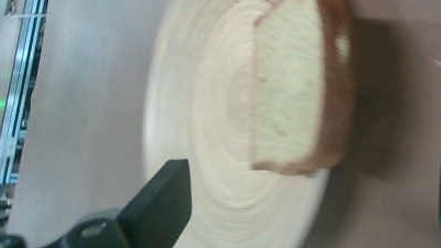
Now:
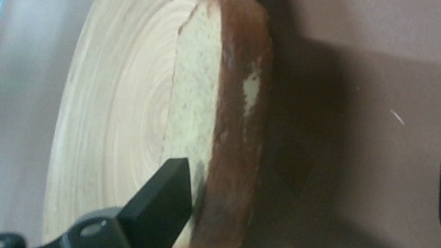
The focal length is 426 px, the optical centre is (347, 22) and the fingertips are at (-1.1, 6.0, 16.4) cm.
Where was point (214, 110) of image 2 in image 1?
[320, 61]
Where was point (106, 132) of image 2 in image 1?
[190, 117]
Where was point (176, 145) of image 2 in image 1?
[278, 102]
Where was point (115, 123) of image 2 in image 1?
[197, 109]
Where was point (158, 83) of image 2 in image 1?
[234, 71]
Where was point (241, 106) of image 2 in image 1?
[339, 57]
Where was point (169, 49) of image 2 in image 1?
[241, 42]
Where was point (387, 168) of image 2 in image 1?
[437, 101]
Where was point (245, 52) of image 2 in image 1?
[336, 21]
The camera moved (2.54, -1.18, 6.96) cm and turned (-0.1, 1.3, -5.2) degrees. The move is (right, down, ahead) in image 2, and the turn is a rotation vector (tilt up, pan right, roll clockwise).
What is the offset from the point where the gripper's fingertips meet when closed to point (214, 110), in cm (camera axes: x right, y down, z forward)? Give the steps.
In image 1: (320, 61)
Lens distortion: small
Corrected for the turn = (320, 61) rotated by (0.1, -1.3, 5.2) degrees = (307, 57)
Parallax in x = 307 - 214 = 93 px
Pixels from centre = 307 - 347 = -40 px
Depth = (focal length * move right - pixels from centre * move ahead) / parallax = (426 * 2.54 - (-40) * 6.96) / 93 = (1082.04 - (-278.4)) / 93 = 1360.44 / 93 = 14.6 cm
Right of the camera = (x - centre x) * depth / focal length = (214 - 347) * 14.6 / 426 = -4.6 cm
Down from the camera = (y - centre y) * depth / focal length = (110 - 22) * 14.6 / 426 = 3.0 cm
Offset = (right, down, depth) - fingertips = (-4.6, 3.0, 14.6) - (-1.1, 6.0, 16.4) = (-3.5, -3.0, -1.8) cm
Would closing now pinch that exact spot? no
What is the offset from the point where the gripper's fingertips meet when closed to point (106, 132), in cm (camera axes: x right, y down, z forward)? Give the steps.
In image 1: (190, 117)
Lens distortion: small
Corrected for the turn = (190, 117) rotated by (0.1, -1.3, 5.2) degrees = (171, 102)
Parallax in x = 171 - 106 = 65 px
Pixels from centre = 171 - 347 = -176 px
Depth = (focal length * move right - pixels from centre * move ahead) / parallax = (426 * 2.54 - (-176) * 6.96) / 65 = (1082.04 - (-1224.96)) / 65 = 2307 / 65 = 35.5 cm
Right of the camera: about -20.3 cm
Down from the camera: about 9.2 cm
Offset = (right, down, depth) - fingertips = (-20.3, 9.2, 35.5) - (-1.1, 6.0, 16.4) = (-19.2, 3.2, 19.1) cm
Would closing now pinch that exact spot? no
